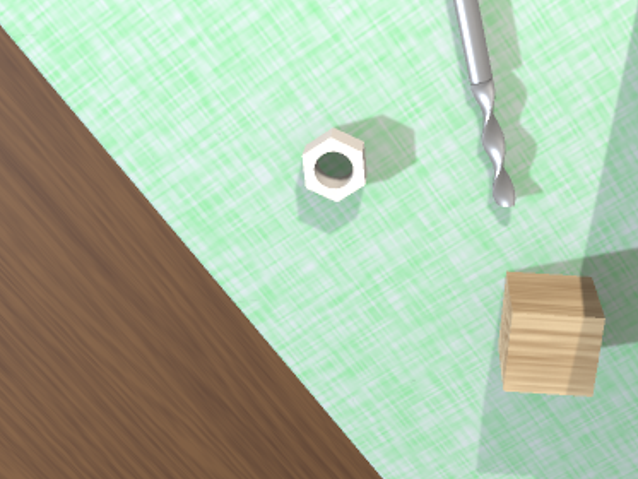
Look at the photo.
What is the depth value of pixel (x=218, y=313)? Use a full sentence. Answer: Pixel (x=218, y=313) sits 123.3 centimetres from the camera.
Distance between the nut located at (x=327, y=182) and pixel (x=402, y=187) please
Use a full sentence. Answer: The 3D distance between the nut located at (x=327, y=182) and pixel (x=402, y=187) comes to 3.4 centimetres.
From where this photo was taken, how far away is the cube located at (x=549, y=334)? Use a full sentence. Answer: The cube located at (x=549, y=334) has a depth from the camera of 42.6 centimetres.
Which of these two is further from the camera: the nut located at (x=327, y=182), pixel (x=19, y=112)? Use a full sentence. Answer: Looking at the nut located at (x=327, y=182) and pixel (x=19, y=112), the one further back is pixel (x=19, y=112).
How far is pixel (x=628, y=378) from the cube located at (x=549, y=334)? Use a full sentence. Answer: The segment joining pixel (x=628, y=378) and the cube located at (x=549, y=334) has a length of 7.6 centimetres.
